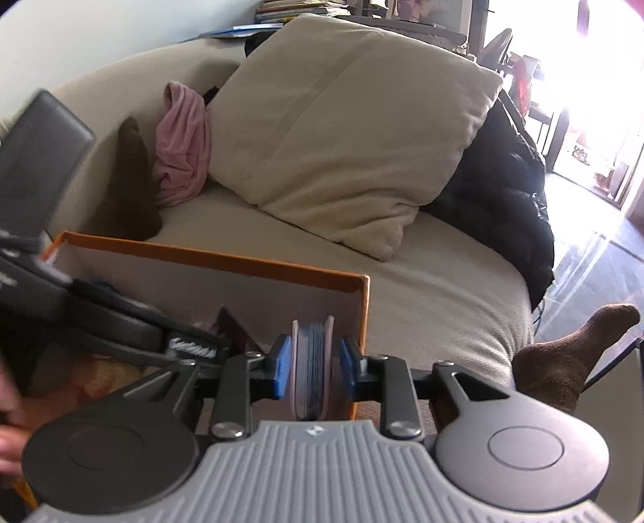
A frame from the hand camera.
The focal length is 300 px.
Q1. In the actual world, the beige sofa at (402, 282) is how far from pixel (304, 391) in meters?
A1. 0.246 m

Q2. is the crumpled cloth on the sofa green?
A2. no, it's pink

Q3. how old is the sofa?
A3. i can't tell the sofa's age from a photo.

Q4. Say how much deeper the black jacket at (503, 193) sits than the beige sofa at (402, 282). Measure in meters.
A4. 0.059 m

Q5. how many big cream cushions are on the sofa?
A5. there's one big cream cushion.

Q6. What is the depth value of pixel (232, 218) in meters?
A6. 0.401 m

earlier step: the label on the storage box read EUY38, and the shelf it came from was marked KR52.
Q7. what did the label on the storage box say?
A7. the storage box label said EUY38.

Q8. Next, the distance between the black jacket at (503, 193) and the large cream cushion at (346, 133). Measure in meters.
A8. 0.259 m

